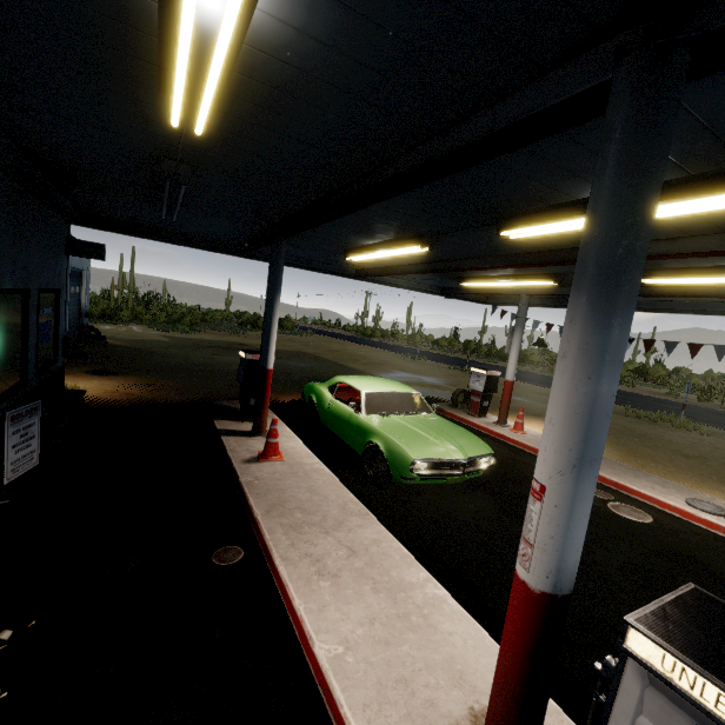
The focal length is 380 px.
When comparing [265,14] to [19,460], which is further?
[19,460]

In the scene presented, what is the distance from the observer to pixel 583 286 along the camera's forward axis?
1.75m

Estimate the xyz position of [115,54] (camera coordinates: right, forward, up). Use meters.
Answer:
(-1.65, 2.55, 2.05)

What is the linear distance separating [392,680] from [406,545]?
209 centimetres

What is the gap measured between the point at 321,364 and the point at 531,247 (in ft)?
53.3

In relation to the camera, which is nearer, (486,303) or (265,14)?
(265,14)

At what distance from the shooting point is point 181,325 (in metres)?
37.9

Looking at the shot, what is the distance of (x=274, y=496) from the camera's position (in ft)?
17.2

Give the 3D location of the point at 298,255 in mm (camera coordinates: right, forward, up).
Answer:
(-1826, 10866, 3038)

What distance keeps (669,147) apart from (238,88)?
270cm

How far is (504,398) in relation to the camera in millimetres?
11126

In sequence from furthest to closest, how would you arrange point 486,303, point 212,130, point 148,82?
point 486,303 > point 212,130 > point 148,82

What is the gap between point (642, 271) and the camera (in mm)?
1687

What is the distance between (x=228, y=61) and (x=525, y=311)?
10031mm

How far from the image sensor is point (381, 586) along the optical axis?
3718 millimetres

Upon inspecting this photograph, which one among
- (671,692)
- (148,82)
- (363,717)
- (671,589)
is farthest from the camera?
(671,589)

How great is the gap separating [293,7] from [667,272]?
6959mm

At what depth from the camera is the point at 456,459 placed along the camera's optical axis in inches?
232

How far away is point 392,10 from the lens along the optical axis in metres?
1.87

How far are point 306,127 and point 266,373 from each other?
16.1ft

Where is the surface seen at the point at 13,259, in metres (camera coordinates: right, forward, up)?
(-4.94, 5.41, 1.45)

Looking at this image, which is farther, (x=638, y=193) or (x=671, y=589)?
(x=671, y=589)

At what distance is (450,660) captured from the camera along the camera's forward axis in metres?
2.98
